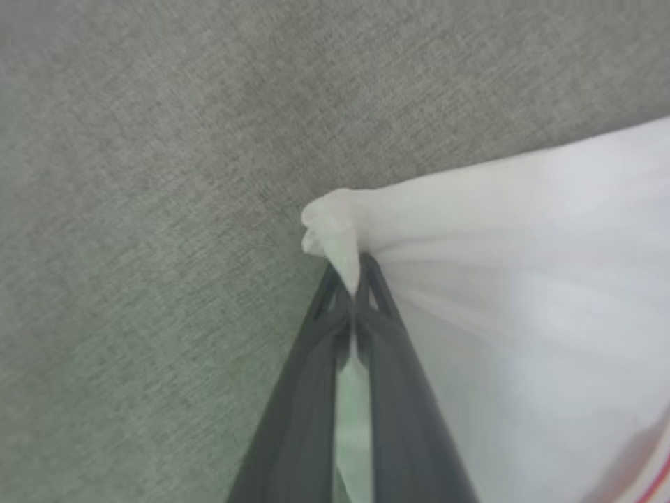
Question: how far away is the spot at x=624, y=35 from the camera in this shot
[meters]
Answer: 0.069

Question: How far is the spot at x=15, y=314 from me, looking through this camera? [meters]
Answer: 0.092

Question: please estimate depth for the spot at x=638, y=97
[meters]
Answer: 0.071

Question: The spot at x=220, y=63 is how far from the camera? [meters]
Answer: 0.079

Question: If you measured straight from the spot at x=15, y=314 to the spot at x=32, y=288 with a ruler, what would you get? [meters]
Answer: 0.009

Question: Tell me how far into the scene the spot at x=32, y=288 sits, measured from the camera. [meters]
Answer: 0.091

